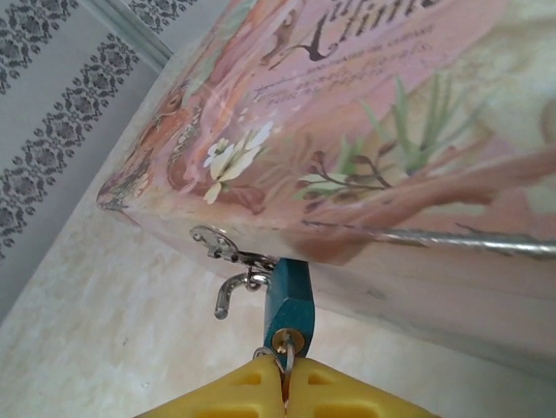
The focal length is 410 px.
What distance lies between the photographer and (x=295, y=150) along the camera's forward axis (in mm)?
111

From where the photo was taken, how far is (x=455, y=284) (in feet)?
0.26

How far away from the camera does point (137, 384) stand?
0.25 metres

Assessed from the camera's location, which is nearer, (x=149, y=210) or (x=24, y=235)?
(x=149, y=210)

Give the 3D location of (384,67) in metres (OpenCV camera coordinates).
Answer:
(0.027, -0.036, 0.104)

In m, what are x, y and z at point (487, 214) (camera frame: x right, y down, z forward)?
(0.032, 0.001, 0.062)

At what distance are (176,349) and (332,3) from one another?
204mm

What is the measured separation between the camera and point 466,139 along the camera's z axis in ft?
0.24

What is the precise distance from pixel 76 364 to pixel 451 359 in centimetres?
30.3

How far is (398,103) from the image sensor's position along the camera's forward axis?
9.2cm

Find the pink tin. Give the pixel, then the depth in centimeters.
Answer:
[383,98], 9.7 centimeters

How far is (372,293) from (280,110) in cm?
6.4

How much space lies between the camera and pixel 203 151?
0.511 feet

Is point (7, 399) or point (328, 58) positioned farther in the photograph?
point (7, 399)

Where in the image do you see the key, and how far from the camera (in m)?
(285,355), 0.090 m

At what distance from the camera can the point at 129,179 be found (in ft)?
0.65

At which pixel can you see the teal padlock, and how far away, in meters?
(288, 300), 0.094 meters

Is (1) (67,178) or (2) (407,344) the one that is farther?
(1) (67,178)

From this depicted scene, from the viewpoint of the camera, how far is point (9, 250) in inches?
24.96
